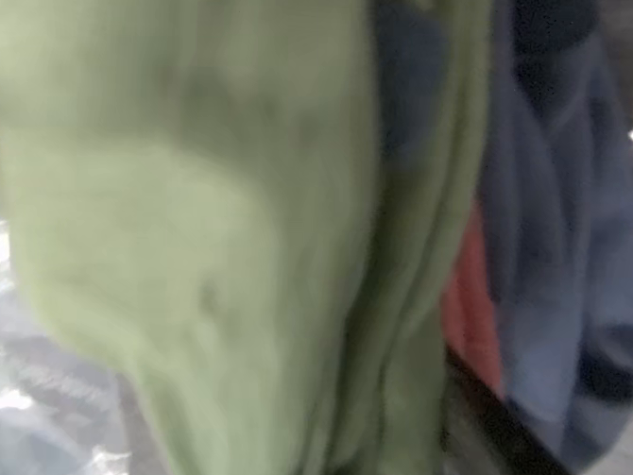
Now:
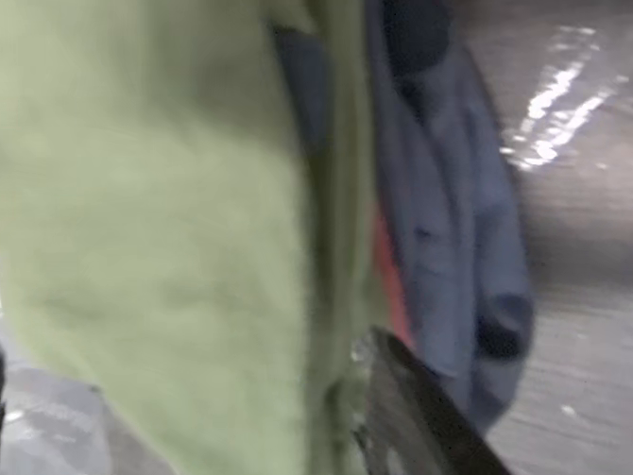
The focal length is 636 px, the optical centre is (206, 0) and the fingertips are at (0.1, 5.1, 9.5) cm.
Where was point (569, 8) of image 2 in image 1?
out of view
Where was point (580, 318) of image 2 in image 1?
out of view
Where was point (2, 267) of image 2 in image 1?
[15, 239]
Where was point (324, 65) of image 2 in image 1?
[436, 48]
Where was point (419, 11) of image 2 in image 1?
out of view
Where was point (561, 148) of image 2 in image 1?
out of view
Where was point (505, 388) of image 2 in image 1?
[608, 431]
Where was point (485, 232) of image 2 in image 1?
[601, 249]
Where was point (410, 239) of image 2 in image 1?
[511, 254]
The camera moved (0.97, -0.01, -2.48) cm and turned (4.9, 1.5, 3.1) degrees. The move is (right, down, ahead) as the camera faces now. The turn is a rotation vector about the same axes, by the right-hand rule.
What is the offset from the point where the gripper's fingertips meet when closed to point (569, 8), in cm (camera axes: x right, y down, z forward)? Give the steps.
In image 1: out of view, so can't triangulate
Estimated depth ≈ 11.9 cm
Right of the camera = (x − centre x) × depth ÷ focal length = (569 − 206) × 11.9 ÷ 636 = 6.8 cm
Down from the camera = (y − centre y) × depth ÷ focal length = (8 − 0) × 11.9 ÷ 636 = 0.1 cm
From the fingertips = (right, down, depth) − fingertips = (6.8, 0.1, 11.9) − (0.1, 5.1, 9.5) = (6.7, -5.0, 2.4) cm
Would closing now pinch that exact spot? no
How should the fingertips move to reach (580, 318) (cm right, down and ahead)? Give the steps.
In image 1: out of view, so can't triangulate
Estimated depth ≈ 13.7 cm
Right of the camera ≈ 8.1 cm
Down from the camera ≈ 6.4 cm
From the fingertips = (right, down, depth) − fingertips = (8.1, 6.4, 13.7) − (0.1, 5.1, 9.5) = (8.0, 1.3, 4.2) cm
Would closing now pinch that exact spot? no
